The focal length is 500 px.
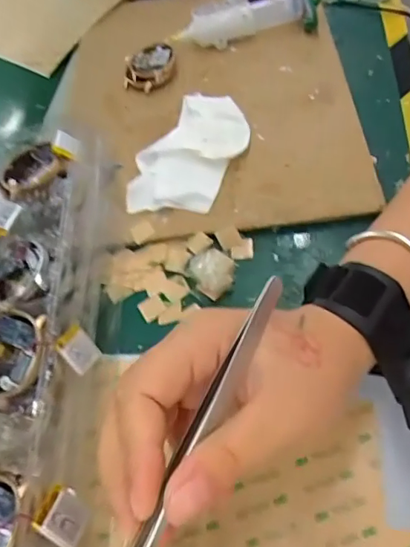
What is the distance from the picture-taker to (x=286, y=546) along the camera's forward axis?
256 mm

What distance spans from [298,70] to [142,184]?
0.178 metres

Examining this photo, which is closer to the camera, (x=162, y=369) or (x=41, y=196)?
(x=162, y=369)

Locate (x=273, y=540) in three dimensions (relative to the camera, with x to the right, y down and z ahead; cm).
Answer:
(3.5, 12.8, 25.8)

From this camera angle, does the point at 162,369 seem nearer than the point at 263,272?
Yes

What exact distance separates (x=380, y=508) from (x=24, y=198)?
283 millimetres

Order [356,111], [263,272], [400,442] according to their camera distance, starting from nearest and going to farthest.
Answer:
1. [400,442]
2. [263,272]
3. [356,111]

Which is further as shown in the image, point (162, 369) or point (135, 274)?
point (135, 274)

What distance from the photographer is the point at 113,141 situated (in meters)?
0.402

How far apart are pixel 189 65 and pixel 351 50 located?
0.156 metres

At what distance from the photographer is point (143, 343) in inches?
12.87

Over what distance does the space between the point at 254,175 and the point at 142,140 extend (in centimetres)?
10.7

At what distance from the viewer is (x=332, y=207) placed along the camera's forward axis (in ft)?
1.120

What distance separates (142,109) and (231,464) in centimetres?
32.6

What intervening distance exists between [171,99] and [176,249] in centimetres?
15.6

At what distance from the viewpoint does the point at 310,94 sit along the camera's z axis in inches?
15.90

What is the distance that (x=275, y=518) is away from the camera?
0.262m

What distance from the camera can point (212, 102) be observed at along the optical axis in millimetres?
401

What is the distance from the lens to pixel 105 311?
0.344 m

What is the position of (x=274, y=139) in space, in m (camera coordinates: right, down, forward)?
(0.055, -0.107, 0.381)

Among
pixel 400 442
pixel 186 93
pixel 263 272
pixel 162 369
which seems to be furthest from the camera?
pixel 186 93

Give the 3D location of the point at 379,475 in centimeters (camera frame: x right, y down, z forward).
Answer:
(8.9, 10.1, 26.0)

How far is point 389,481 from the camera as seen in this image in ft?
0.843
